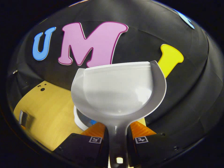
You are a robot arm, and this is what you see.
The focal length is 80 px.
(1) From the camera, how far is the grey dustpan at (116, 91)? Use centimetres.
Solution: approximately 16.8 cm
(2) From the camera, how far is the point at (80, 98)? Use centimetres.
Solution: approximately 15.7 cm
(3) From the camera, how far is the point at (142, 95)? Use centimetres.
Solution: approximately 15.0 cm
